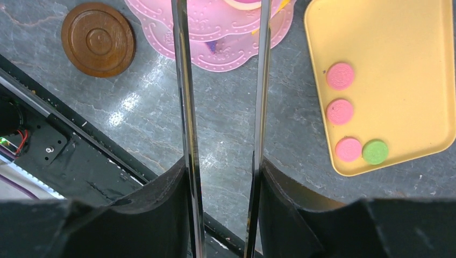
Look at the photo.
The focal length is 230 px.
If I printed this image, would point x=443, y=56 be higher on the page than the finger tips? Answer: yes
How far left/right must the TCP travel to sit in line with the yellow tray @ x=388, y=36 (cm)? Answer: 26.2 cm right
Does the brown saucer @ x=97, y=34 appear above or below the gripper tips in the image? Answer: above
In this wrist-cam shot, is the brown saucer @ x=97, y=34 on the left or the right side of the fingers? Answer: left
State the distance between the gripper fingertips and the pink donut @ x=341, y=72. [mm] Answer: 313 mm
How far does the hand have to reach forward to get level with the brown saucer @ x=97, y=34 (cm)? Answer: 25.8 cm
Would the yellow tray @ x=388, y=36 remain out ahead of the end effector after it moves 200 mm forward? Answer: yes
